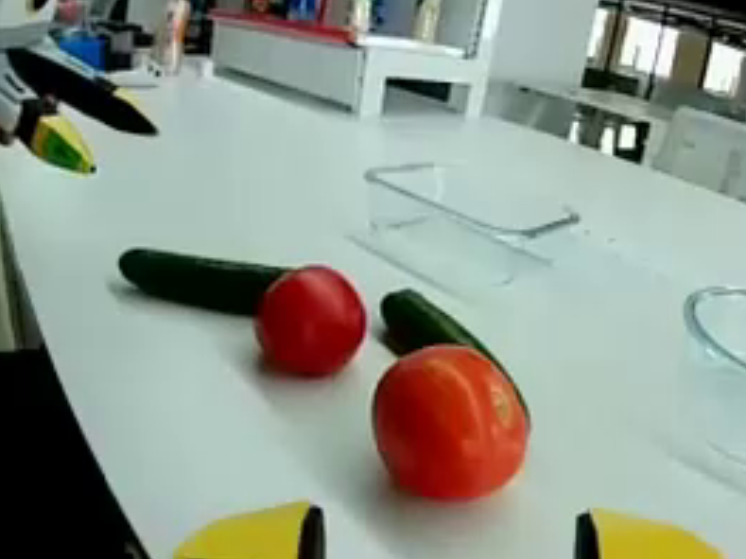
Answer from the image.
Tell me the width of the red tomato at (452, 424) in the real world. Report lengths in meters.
Approximately 0.073 m.

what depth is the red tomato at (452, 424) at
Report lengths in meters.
Depth: 0.255 m.

